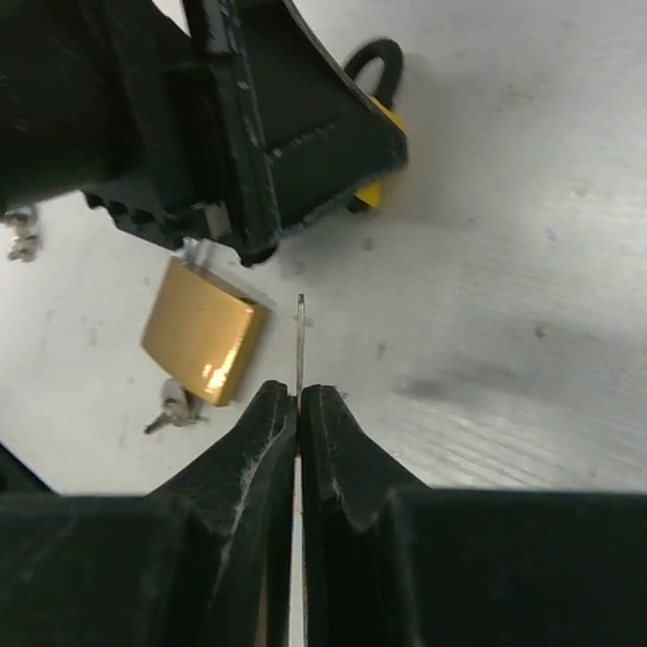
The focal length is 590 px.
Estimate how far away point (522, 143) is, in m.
0.198
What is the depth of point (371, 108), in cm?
19.6
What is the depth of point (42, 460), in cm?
39.9
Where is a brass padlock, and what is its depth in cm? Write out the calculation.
Pixel: (205, 322)
Opposite edges: (179, 380), (223, 280)
Size in the image = √((223 − 179)² + (380 − 280)²) = 109 px
Real size ≈ 5.2 cm
Distance = focal length × real size ÷ size in the image = 590 × 5.2 ÷ 109 = 28.1 cm
